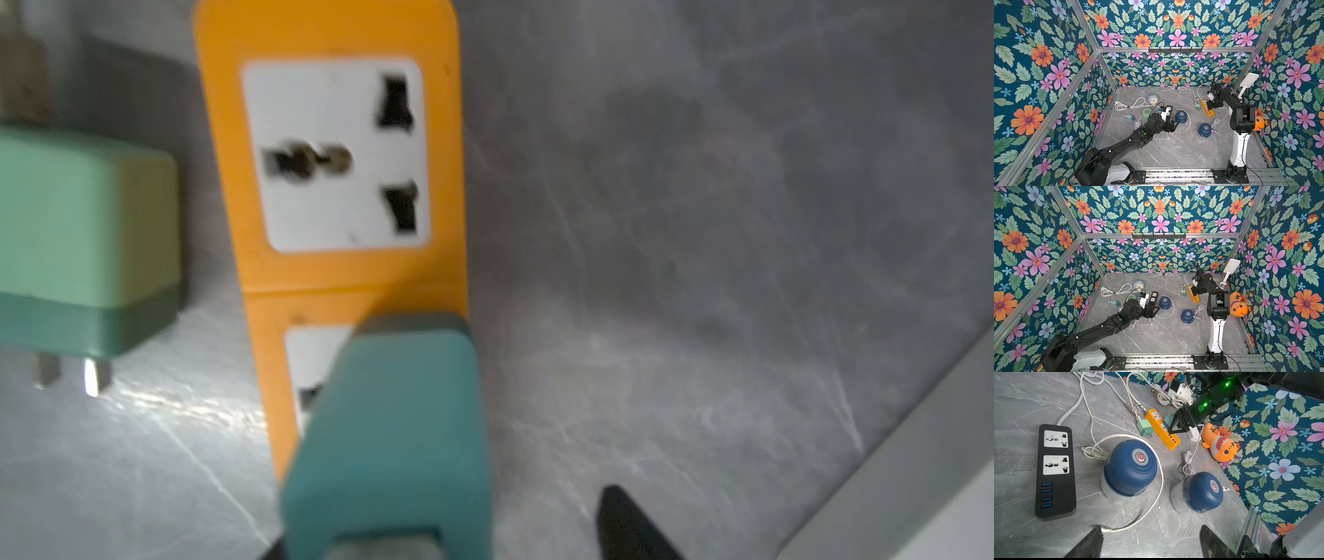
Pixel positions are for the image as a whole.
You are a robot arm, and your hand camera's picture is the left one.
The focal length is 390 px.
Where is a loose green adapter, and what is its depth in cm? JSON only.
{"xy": [40, 218], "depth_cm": 8.5}
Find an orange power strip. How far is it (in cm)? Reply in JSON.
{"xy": [329, 18], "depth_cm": 7.2}
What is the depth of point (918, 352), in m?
0.141
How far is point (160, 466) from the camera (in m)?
0.130
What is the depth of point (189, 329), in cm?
12.0
